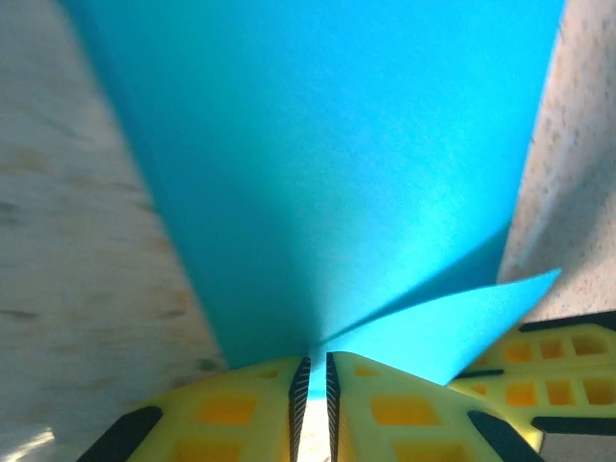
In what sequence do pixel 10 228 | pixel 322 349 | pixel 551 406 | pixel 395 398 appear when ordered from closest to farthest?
pixel 10 228
pixel 395 398
pixel 322 349
pixel 551 406

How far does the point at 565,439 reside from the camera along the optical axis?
0.115 meters

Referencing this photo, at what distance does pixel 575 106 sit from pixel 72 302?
142mm

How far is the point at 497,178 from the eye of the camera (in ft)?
0.350

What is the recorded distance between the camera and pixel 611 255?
22.0cm

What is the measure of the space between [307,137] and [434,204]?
45 millimetres

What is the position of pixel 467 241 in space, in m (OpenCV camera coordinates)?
(0.048, 0.003, 0.112)

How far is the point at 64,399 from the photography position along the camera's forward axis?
61mm

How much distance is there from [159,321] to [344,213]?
1.62 inches

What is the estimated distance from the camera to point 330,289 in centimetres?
8.7

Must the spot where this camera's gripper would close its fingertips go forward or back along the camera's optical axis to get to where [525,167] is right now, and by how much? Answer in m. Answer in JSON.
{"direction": "forward", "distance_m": 0.021}

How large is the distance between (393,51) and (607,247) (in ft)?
0.692

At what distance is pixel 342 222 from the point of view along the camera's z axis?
80 millimetres

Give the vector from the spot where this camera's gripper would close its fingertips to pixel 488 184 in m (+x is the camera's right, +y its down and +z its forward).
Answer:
(0.050, -0.047, 0.013)

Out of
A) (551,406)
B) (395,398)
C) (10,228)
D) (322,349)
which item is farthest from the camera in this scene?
(551,406)

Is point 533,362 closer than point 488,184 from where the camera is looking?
No

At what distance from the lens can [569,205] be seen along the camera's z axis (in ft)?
0.486

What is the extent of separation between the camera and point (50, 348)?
5.6 cm

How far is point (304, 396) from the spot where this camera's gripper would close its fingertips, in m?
0.008

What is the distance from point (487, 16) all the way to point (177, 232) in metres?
0.075

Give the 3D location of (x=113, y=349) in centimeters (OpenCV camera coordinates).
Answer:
(-3.3, 2.0, 6.2)

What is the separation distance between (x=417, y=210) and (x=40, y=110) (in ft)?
0.251

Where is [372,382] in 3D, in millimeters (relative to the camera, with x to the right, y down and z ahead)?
(12, 29, 71)

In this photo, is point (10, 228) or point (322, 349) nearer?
point (10, 228)

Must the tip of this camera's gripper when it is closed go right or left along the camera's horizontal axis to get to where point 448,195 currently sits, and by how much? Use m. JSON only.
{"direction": "right", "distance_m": 0.035}

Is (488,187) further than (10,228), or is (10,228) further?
(488,187)

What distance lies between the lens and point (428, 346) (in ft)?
0.419
